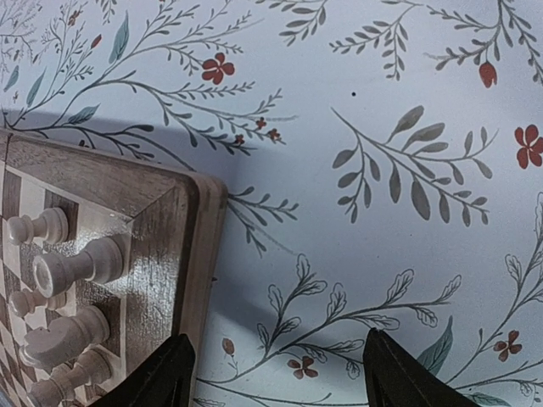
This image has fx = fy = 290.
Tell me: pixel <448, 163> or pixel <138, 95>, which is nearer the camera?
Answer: pixel <448, 163>
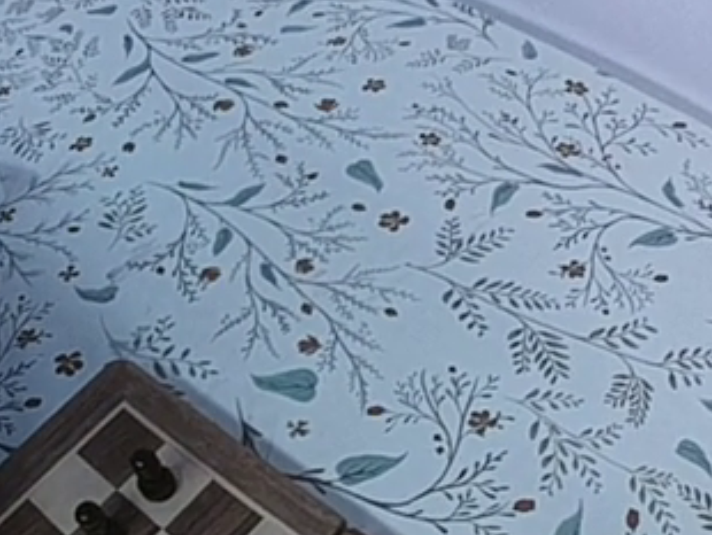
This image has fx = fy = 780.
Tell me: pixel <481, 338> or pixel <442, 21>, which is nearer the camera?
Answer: pixel <481, 338>
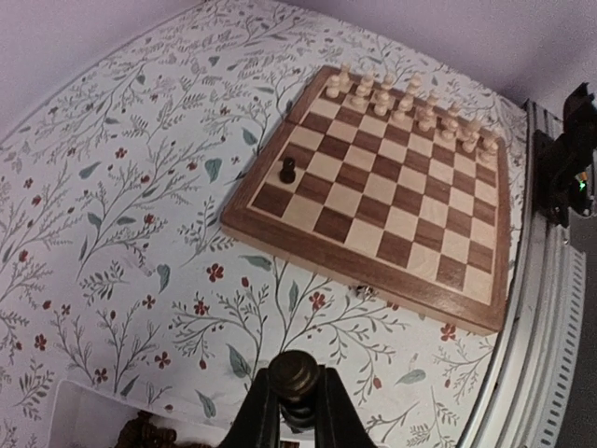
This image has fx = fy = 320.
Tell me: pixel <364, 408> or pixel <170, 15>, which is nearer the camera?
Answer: pixel <364, 408>
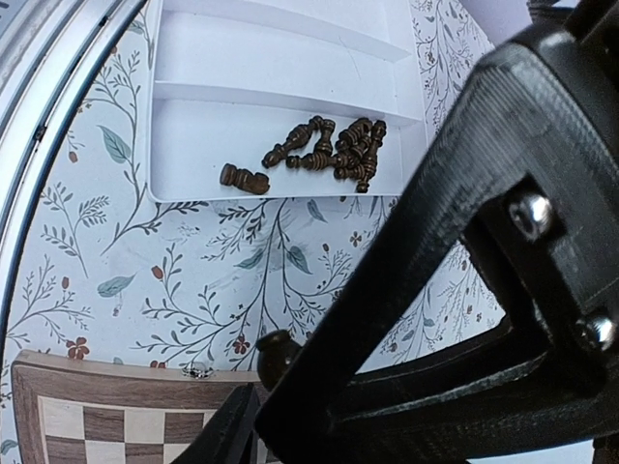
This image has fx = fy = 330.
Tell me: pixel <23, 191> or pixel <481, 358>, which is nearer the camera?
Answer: pixel <481, 358>
